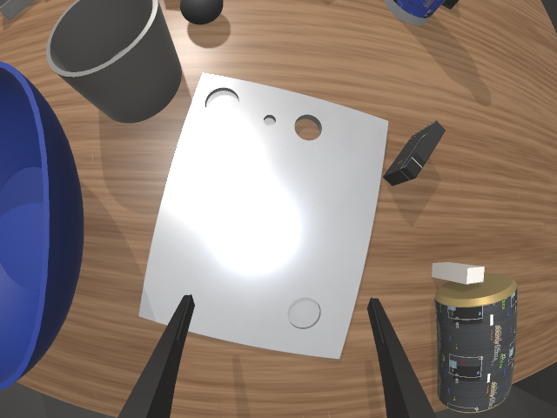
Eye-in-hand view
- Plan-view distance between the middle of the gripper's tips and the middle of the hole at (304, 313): 1.3 inches
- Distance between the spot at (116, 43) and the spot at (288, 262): 9.4 inches
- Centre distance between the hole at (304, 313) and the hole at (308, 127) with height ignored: 5.6 inches
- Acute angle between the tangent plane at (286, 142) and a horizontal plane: 0°
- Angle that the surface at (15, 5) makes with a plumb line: 0°
